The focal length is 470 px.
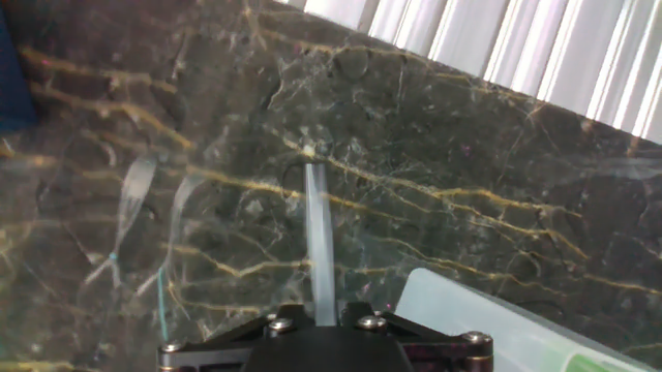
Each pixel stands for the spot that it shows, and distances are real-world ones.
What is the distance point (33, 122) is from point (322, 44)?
0.167 meters

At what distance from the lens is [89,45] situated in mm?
263

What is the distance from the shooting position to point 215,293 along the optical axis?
0.883ft

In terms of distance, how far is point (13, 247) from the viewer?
0.262 meters

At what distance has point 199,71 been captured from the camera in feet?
0.876

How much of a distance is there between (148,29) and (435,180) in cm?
18.6

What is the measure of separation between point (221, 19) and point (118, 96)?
7.3 cm

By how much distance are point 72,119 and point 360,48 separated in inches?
6.60

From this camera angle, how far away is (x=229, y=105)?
0.881ft

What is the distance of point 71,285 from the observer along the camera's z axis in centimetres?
26.4

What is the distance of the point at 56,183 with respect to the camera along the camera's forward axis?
0.863 ft

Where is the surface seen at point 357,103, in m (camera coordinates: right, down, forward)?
(0.014, -0.045, 0.273)

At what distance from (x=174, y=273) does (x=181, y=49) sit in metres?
0.128

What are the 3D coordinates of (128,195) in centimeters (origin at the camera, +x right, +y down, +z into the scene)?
(-11.6, 0.8, 26.6)

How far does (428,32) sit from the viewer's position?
0.277 metres

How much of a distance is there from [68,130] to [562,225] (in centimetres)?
29.1

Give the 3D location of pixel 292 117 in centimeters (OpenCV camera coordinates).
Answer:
(-2.4, -3.7, 27.1)

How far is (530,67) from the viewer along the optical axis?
0.919 ft
